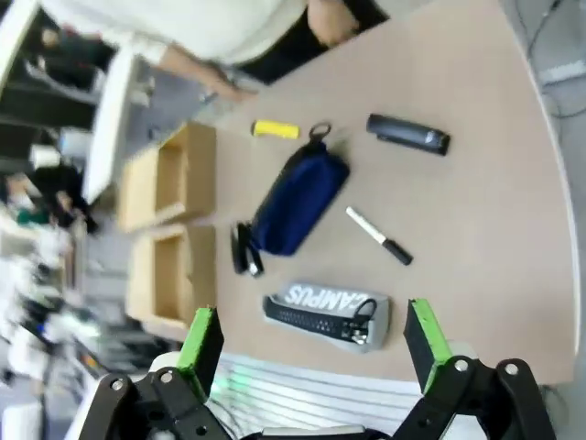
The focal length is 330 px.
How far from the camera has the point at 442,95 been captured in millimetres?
434

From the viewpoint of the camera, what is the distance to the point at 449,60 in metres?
0.426

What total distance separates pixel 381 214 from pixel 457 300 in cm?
17.2

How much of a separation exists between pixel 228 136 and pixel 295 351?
0.534m

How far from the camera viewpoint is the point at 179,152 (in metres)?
0.964

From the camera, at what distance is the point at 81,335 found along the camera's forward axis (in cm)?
208.3

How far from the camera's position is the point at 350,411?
0.639 meters

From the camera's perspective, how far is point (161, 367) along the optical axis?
0.101 meters

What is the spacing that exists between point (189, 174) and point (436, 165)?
56.6 cm

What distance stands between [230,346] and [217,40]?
0.677 metres

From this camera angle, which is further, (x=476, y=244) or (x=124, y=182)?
(x=124, y=182)

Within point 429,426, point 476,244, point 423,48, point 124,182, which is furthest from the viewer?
point 124,182

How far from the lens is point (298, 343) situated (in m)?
0.580

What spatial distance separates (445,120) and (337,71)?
247 millimetres

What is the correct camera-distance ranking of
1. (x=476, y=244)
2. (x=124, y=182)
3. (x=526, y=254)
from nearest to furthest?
1. (x=526, y=254)
2. (x=476, y=244)
3. (x=124, y=182)

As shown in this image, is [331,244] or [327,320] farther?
[331,244]

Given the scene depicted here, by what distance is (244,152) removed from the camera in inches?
29.68

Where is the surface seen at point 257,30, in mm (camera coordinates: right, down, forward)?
(-75, -411, 616)

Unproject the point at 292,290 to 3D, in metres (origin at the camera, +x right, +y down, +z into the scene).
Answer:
(-0.001, 0.108, 0.562)

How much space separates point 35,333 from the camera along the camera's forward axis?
773mm

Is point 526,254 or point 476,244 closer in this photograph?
point 526,254

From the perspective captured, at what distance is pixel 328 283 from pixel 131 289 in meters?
0.695

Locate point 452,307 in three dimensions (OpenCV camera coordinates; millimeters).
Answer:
(212, 108, 400)
